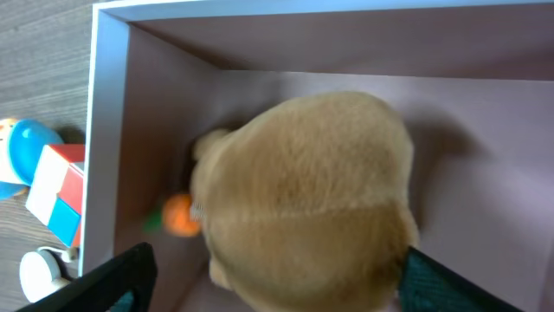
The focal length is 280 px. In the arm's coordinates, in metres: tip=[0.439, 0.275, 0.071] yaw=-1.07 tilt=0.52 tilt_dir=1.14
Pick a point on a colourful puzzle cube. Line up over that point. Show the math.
Colourful puzzle cube: pixel (54, 199)
Spot straight below the gripper: (273, 258)
Gap right in the picture ~ -0.156 m
Gap up in the picture ~ 0.005 m
Picture right, in the arm's axes = (cos(yaw), sin(yaw)) = (cos(-1.07), sin(-1.07)) = (0.480, -0.877)
Picture up, in the arm's axes = (-sin(yaw), cos(yaw)) = (0.877, 0.480)
Move = gap right * picture right + gap up * picture up = -0.156 * (0.480, -0.877) + 0.005 * (0.877, 0.480) = (-0.070, 0.139) m
New position = tip + move = (0.439, 0.275) + (-0.070, 0.139) = (0.369, 0.414) m
Distance to move = sqrt((-0.070)**2 + 0.139**2) = 0.156 m
Lined up already (within 0.02 m)? 0.156 >= 0.02, so no
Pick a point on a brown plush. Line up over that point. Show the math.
Brown plush: pixel (300, 177)
Spot straight below the gripper: (273, 258)
Gap right in the picture ~ 0.010 m
Gap up in the picture ~ 0.028 m
Picture right, in the arm's axes = (cos(yaw), sin(yaw)) = (cos(-1.07), sin(-1.07)) = (0.480, -0.877)
Picture up, in the arm's axes = (-sin(yaw), cos(yaw)) = (0.877, 0.480)
Move = gap right * picture right + gap up * picture up = 0.010 * (0.480, -0.877) + 0.028 * (0.877, 0.480) = (0.029, 0.005) m
New position = tip + move = (0.439, 0.275) + (0.029, 0.005) = (0.468, 0.280) m
Distance to move = sqrt(0.029**2 + 0.005**2) = 0.029 m
Lined up already (within 0.02 m)? 0.029 >= 0.02, so no
